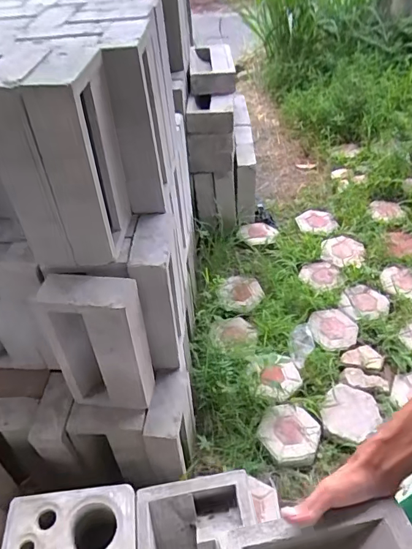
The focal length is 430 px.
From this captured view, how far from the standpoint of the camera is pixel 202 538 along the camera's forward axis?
70.8 cm

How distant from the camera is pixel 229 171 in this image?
2.04m

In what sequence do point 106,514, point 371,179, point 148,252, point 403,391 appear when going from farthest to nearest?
point 371,179
point 403,391
point 148,252
point 106,514

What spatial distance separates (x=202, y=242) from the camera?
6.217 feet

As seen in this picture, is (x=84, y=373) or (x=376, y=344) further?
(x=376, y=344)

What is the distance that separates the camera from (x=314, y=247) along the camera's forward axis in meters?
2.04

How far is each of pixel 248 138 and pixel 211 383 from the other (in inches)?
51.47

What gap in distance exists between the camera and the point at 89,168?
2.766 feet

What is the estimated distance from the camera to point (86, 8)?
3.416 ft

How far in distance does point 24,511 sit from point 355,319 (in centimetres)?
139.9

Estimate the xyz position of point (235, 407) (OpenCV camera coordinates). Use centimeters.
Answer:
(9.6, 44.0, 142.7)

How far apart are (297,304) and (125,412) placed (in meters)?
0.93

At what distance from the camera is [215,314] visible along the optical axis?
5.642 ft

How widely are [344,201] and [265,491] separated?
5.114 feet

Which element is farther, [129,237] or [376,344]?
[376,344]

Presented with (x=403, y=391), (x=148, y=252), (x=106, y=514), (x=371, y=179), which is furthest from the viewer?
(x=371, y=179)

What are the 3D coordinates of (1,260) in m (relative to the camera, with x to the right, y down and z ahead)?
(-0.468, -0.032, 0.992)

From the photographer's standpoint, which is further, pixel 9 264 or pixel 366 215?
pixel 366 215

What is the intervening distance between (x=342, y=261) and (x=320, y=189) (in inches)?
25.37

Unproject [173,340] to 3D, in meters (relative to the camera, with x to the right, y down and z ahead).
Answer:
(-0.088, 0.179, 1.164)

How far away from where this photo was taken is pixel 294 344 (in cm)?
168.3

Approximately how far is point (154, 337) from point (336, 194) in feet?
5.46

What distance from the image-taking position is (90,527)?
0.74 metres
